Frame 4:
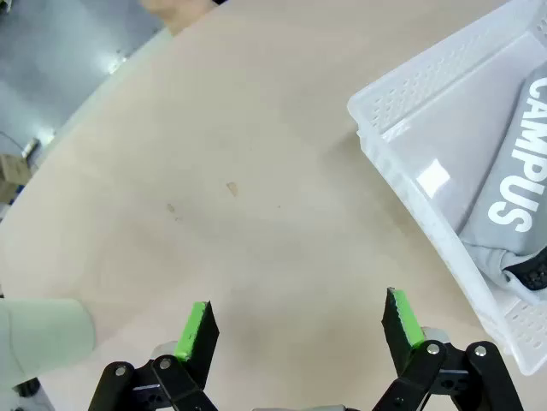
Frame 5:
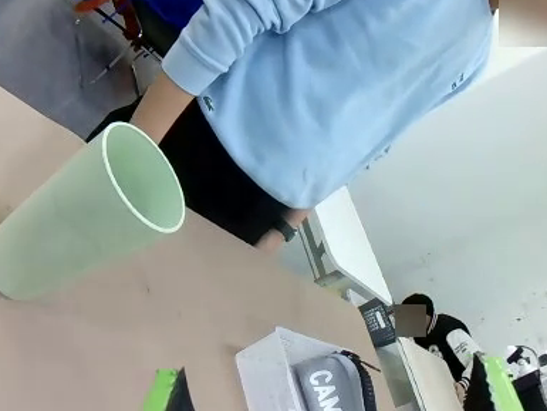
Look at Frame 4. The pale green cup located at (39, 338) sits 0.191m from the camera.
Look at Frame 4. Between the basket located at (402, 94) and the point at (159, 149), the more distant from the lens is the point at (159, 149).
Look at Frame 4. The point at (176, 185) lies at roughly 0.271m from the camera.
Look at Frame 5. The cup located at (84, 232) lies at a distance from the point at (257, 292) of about 0.516m.
